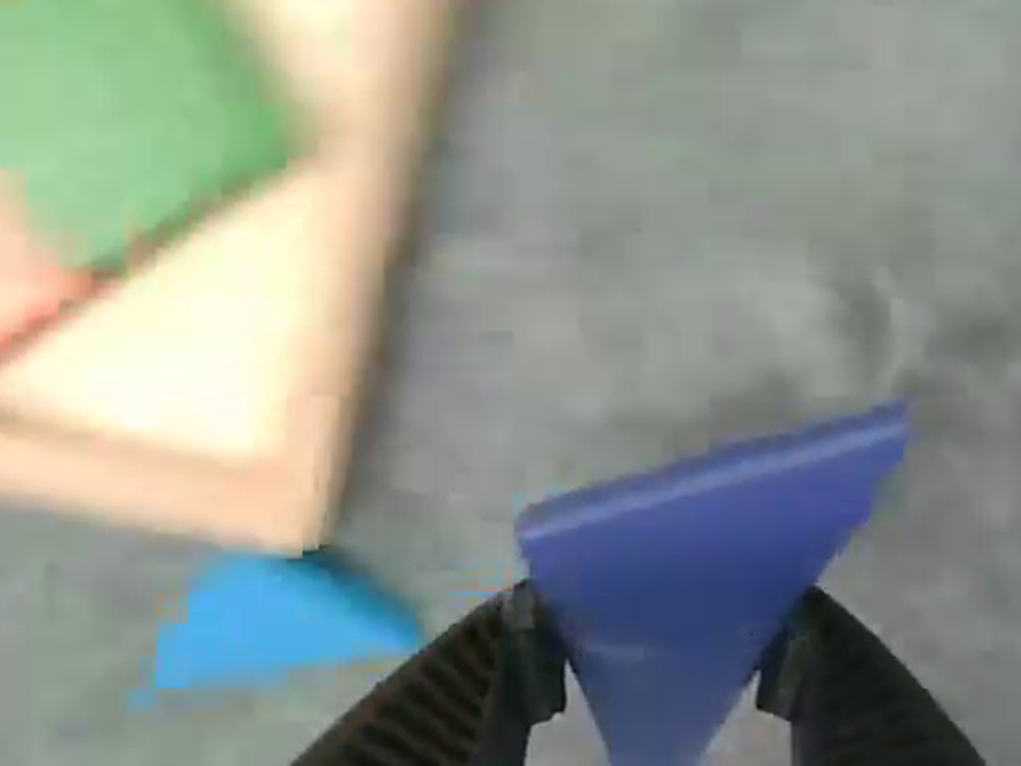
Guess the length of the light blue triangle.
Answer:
about 40 millimeters
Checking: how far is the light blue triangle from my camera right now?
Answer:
about 154 millimeters
